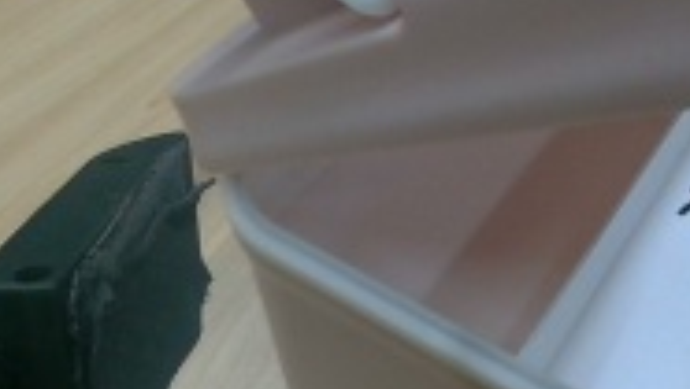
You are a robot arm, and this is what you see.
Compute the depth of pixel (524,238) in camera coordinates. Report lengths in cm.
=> About 18.6 centimeters.
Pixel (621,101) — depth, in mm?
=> I'd say 86 millimeters.
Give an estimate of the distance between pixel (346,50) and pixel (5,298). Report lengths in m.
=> It's about 0.056 meters.
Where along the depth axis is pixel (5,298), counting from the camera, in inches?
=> It's 2.9 inches away.
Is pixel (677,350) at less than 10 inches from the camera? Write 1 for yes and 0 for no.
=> 1
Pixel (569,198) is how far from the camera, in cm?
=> Somewhere near 19.3 centimeters.
